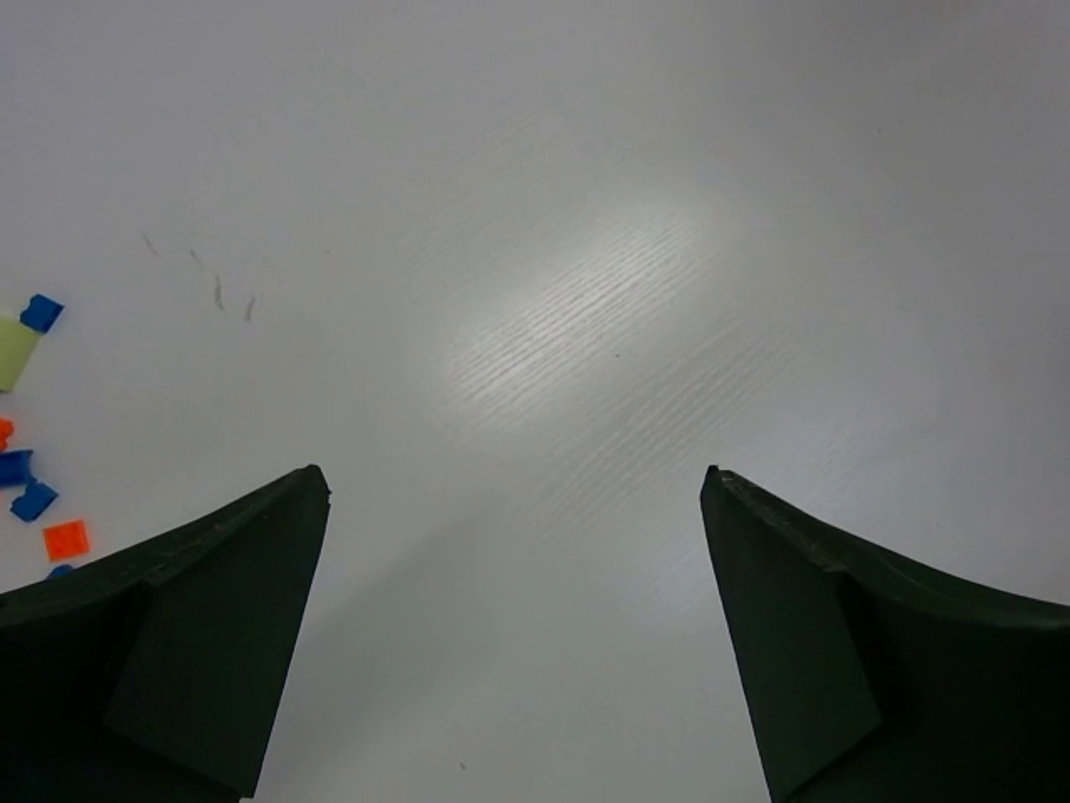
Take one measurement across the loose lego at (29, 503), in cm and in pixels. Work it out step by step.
True size ≈ 1.8 cm
Opposite edges: (17, 515), (47, 486)
Size in pixels = sqrt((47 - 17)^2 + (515 - 486)^2) = 42 px
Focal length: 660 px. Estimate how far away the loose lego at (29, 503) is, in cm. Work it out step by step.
Distance from the camera = focal length * true size / size in pixels = 660 * 1.8 / 42 = 28.3 cm
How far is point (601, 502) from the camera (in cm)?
36.3
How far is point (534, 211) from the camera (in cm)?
36.5
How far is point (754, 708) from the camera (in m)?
0.12
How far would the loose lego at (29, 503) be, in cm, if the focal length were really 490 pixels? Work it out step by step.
Distance from the camera = focal length * true size / size in pixels = 490 * 1.8 / 42 = 21.0 cm
